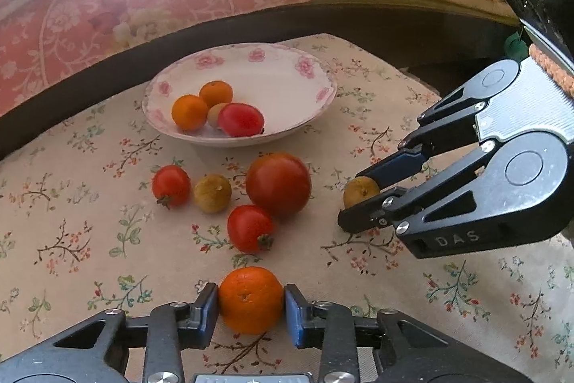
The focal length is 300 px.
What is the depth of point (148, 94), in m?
0.25
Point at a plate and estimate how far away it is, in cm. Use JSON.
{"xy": [306, 72], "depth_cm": 27.8}
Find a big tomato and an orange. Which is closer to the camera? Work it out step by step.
Big tomato: pixel (278, 184), depth ~ 17.7 cm
Orange: pixel (251, 299), depth ~ 13.4 cm
Depths: 13.4 < 17.7
Closer: orange
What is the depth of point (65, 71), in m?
0.27
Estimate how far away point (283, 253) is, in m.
0.19
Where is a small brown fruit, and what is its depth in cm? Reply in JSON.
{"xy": [359, 194], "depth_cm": 18.0}
